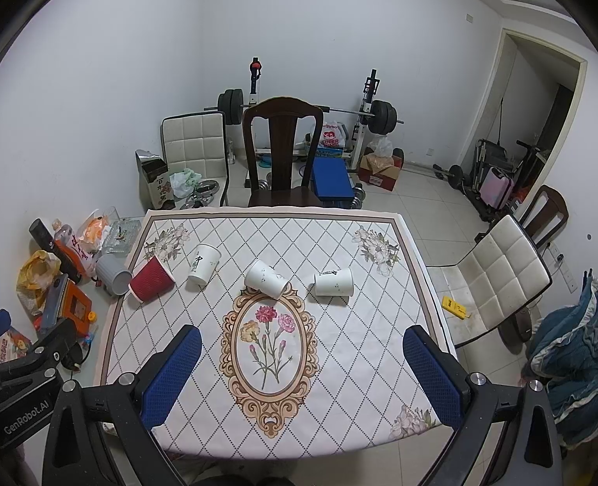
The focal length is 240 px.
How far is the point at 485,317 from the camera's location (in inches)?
33.50

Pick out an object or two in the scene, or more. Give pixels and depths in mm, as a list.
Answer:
- white padded chair [495,274]: 837 mm
- red ribbed cup [152,279]: 512 mm
- grey ribbed mug [113,274]: 487 mm

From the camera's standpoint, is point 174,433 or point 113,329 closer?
point 174,433

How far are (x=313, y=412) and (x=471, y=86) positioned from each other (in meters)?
3.214

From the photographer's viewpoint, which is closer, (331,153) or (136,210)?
(136,210)

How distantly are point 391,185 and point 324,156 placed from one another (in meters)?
0.733

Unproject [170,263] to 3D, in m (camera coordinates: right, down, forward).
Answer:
(-0.369, 0.055, 0.619)

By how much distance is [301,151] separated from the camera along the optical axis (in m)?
2.290

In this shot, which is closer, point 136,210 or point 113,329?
point 113,329

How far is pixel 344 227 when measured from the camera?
76.6 cm

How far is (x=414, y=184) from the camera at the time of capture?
2.432 m

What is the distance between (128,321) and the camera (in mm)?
486

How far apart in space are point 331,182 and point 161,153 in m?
1.251

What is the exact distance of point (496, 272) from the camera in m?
0.835

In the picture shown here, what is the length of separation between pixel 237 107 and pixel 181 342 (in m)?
2.062

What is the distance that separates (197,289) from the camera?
57.5cm

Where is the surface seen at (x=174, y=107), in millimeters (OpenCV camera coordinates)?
(-862, -954, 1317)

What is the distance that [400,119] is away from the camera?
86.28 inches
